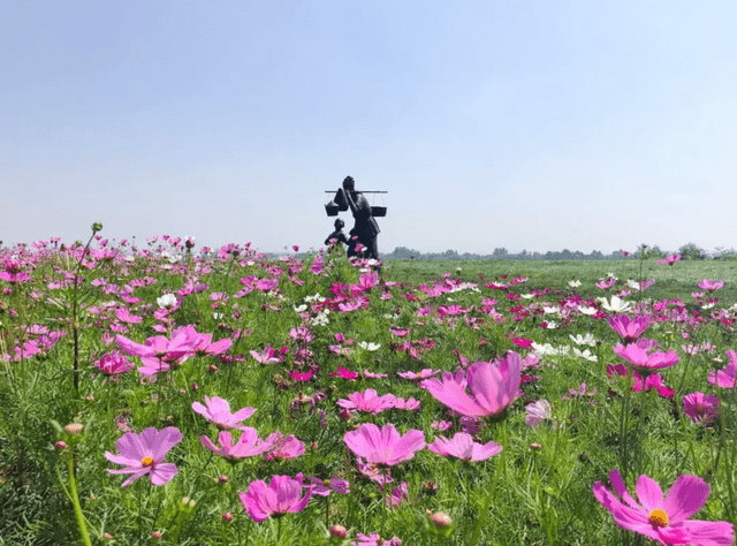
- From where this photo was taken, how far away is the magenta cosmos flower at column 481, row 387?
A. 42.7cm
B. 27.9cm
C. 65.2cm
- A
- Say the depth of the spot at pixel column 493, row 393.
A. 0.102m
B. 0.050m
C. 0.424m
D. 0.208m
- C
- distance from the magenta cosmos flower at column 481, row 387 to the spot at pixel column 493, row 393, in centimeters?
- 1.0cm
